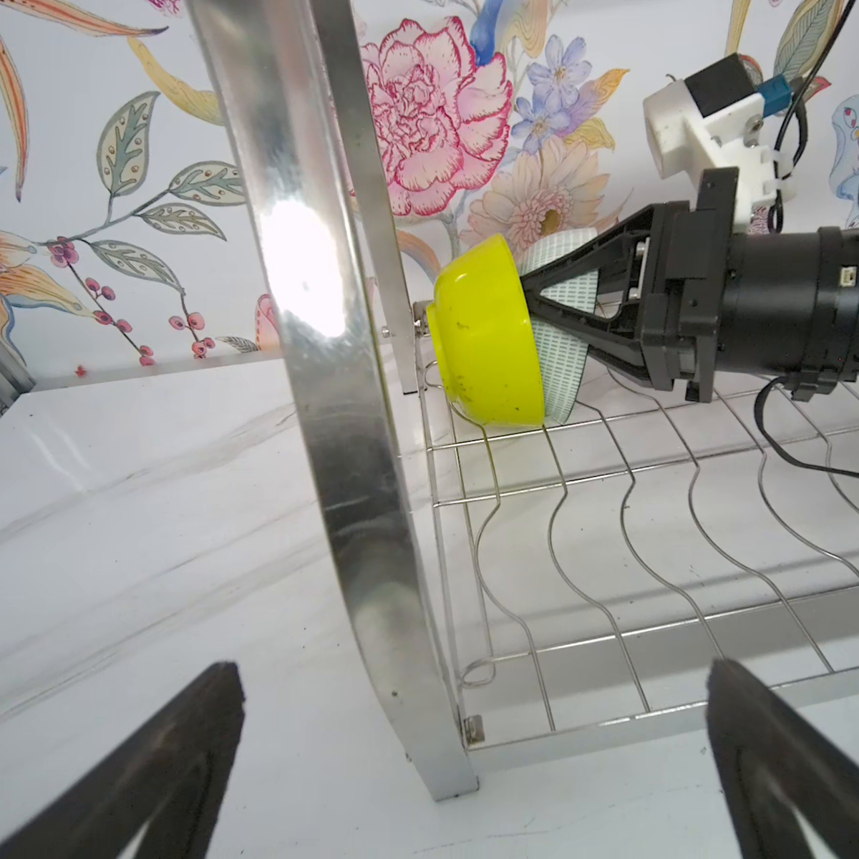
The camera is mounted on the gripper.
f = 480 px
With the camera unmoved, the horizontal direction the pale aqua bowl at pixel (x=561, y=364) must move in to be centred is left.
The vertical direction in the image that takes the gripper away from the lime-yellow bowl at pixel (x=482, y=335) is down.
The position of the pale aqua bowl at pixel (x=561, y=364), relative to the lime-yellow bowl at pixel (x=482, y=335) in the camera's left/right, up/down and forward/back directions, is 4.2 centimeters to the right, 1.3 centimeters down and 0.4 centimeters forward.
